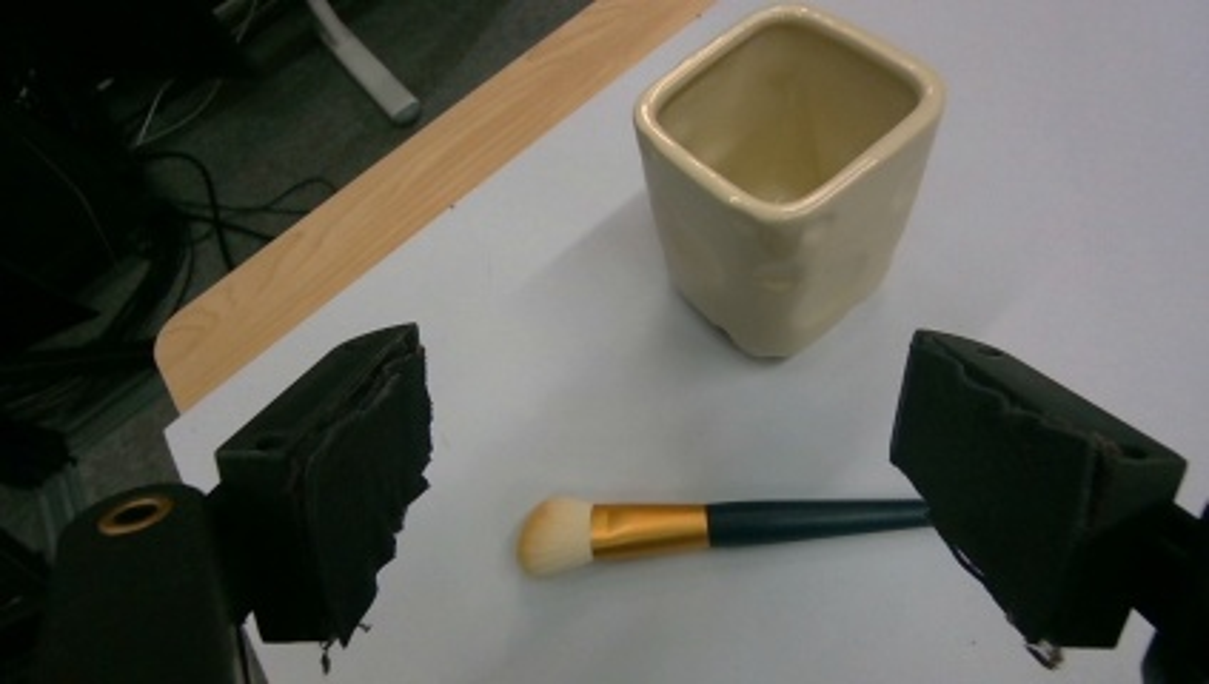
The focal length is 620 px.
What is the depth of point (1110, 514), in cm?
6.3
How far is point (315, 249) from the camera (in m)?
0.40
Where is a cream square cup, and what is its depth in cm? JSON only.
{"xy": [788, 123], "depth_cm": 26.4}
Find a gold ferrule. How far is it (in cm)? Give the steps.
Location: (640, 531)
Edges: (591, 531), (705, 531)
Span in pixels = 705 - 591 = 114 px
Actual span ≈ 4.5 cm
Distance from the camera = focal length × actual span / span in pixels = 620 × 4.5 / 114 = 24.5 cm
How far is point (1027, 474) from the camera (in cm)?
7.1
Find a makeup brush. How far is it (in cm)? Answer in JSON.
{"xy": [577, 534], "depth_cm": 24.5}
